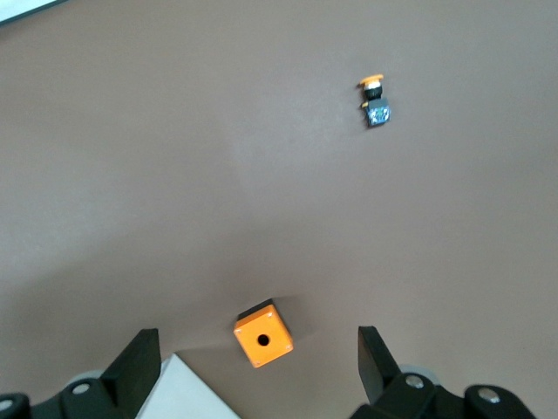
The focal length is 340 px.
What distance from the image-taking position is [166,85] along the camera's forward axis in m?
0.572

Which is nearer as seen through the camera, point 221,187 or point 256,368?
point 221,187

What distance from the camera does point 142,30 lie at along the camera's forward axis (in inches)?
22.07

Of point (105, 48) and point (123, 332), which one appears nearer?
point (105, 48)

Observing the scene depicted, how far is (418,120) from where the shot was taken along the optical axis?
0.586m

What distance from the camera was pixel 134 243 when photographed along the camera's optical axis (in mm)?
605

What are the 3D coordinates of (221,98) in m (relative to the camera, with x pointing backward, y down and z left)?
(-0.576, -0.193, 0.101)

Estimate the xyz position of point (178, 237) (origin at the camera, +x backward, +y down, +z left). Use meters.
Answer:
(-0.605, 0.048, 0.184)

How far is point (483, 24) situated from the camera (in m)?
0.567

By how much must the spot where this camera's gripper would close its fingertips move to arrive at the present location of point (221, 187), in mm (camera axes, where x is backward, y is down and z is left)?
(-432, -101, 95)

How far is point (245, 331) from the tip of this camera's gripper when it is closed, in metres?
0.426

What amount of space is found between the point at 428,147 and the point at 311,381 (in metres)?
0.487

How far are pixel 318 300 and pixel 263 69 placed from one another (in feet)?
1.382

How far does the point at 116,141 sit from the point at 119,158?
0.029m

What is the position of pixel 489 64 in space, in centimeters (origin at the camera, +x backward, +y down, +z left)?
(-57.6, -25.3, -35.9)

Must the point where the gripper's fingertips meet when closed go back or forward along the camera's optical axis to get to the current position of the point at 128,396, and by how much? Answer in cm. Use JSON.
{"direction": "back", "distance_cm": 4.5}

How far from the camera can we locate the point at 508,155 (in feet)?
1.955

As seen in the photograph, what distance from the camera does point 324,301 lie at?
624 millimetres

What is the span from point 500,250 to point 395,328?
0.241 m

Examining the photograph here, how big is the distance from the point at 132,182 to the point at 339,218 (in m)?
0.373

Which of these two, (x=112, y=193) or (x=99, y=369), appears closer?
(x=112, y=193)

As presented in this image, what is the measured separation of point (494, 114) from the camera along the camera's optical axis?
1.924 feet

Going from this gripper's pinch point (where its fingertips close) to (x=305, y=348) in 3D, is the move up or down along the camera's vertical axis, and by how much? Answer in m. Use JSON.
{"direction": "down", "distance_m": 0.200}

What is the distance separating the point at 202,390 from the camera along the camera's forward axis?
0.612 m

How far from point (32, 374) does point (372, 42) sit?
86.6 centimetres
